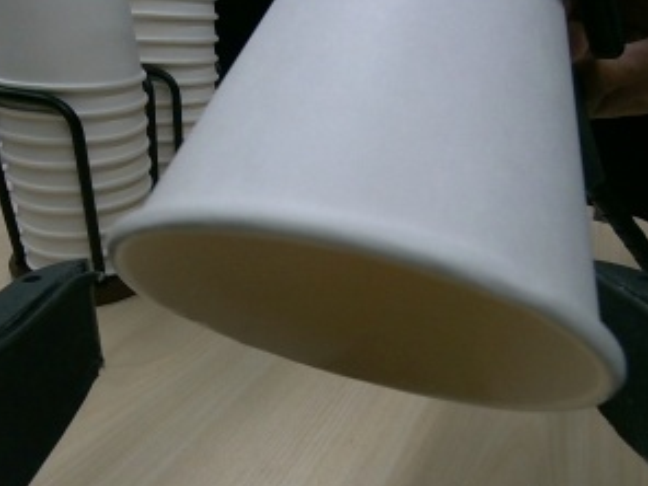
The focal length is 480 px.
what depth is the surface at (x=211, y=86) at
Answer:
0.342 m
How far is the surface at (x=149, y=441) to the surface at (x=211, y=86)?
Answer:
0.243 m
Quick one: depth of the surface at (x=156, y=90)?
Answer:
0.304 m
